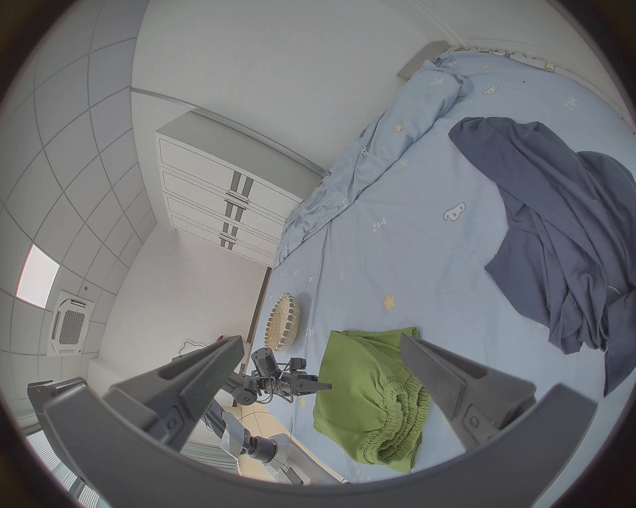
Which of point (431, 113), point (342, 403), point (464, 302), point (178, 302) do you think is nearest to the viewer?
point (464, 302)

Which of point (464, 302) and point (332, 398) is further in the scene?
point (332, 398)

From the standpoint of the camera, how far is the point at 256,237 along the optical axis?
6.876 feet

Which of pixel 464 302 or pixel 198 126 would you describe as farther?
pixel 198 126

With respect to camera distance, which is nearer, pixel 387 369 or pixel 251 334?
pixel 387 369

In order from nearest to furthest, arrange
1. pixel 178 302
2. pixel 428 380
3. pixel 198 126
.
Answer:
pixel 428 380 → pixel 198 126 → pixel 178 302

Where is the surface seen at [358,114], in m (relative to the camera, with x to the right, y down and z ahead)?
(0.351, -1.183, 1.186)

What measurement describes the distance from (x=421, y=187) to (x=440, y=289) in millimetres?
276

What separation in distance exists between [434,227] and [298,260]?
2.606 feet

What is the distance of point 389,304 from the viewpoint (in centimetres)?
35.5

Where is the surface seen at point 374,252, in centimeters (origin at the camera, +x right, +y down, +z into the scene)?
(16.1, -0.6, 46.7)

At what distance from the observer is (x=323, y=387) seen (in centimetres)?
30.3

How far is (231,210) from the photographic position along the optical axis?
1712 mm

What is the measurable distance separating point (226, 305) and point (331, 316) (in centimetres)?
345.0

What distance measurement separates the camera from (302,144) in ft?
4.964

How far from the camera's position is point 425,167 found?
39.8 centimetres

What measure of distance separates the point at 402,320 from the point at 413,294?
5.6 centimetres

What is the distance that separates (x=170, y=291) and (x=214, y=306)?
0.973 m

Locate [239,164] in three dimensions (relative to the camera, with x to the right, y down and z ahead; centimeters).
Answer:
(-64.6, -75.8, 126.7)

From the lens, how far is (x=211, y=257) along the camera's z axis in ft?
11.092

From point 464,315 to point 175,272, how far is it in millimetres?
4192

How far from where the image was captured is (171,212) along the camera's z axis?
72.05 inches

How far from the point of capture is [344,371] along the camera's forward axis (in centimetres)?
31.7
